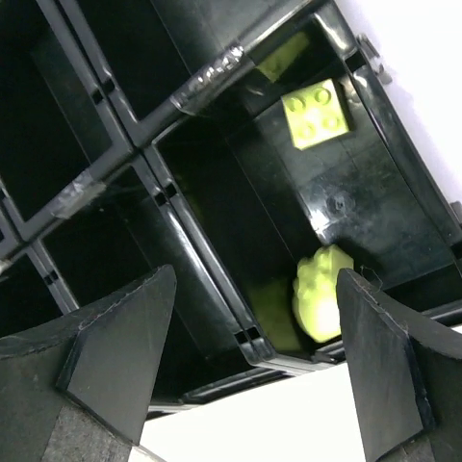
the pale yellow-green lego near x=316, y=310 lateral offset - Right by 3.4 centimeters
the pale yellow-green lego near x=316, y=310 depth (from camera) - 21.9 centimeters
